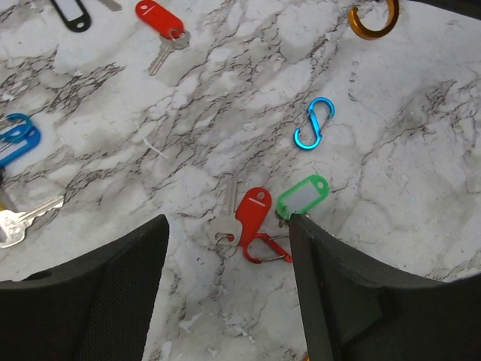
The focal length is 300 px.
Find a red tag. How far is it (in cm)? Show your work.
Position in the image: (252, 210)
Opposite edges: (236, 210), (262, 223)
Size in the image = √((262 − 236)² + (223 − 210)²) = 29 px
True size ≈ 2.2 cm
Depth = focal length × true size / size in the image = 300 × 2.2 / 29 = 22.8 cm
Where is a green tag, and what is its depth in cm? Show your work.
Position in the image: (310, 192)
Opposite edges: (277, 214), (327, 181)
Size in the image = √((327 − 277)² + (214 − 181)²) = 60 px
True size ≈ 5.0 cm
Depth = focal length × true size / size in the image = 300 × 5.0 / 60 = 25.0 cm
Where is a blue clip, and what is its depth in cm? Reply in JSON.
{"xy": [311, 114], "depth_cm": 25.0}
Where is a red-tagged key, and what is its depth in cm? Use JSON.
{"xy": [151, 13], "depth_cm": 25.8}
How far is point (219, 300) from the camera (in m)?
0.214
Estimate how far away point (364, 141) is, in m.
0.256
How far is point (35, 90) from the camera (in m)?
0.233
